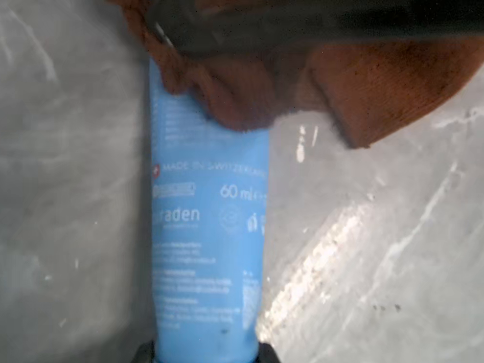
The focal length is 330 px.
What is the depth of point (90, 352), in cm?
9.8
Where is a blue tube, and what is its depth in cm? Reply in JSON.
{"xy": [208, 162], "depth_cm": 9.3}
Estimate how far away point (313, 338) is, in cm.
10.8
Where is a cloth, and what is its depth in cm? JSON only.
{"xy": [325, 82], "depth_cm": 11.0}
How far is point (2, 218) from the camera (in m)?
0.101
